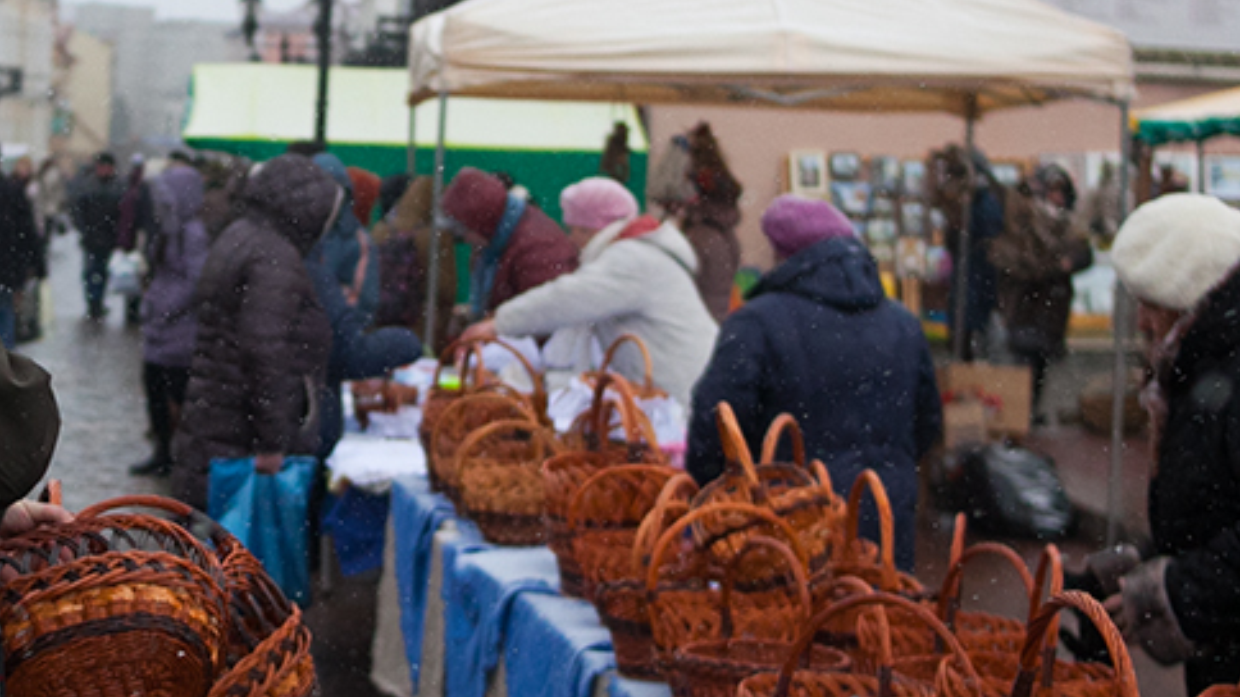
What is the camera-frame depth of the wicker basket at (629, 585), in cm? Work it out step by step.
Opposite edges: (657, 468), (618, 671)
Real size across the line of sight: about 39.0 cm
Size in the image = sqrt((657 - 618)^2 + (671 - 468)^2) = 207 px
Focal length: about 1970 px
Depth = focal length * real size / size in the image = 1970 * 39.0 / 207 = 371.2 cm
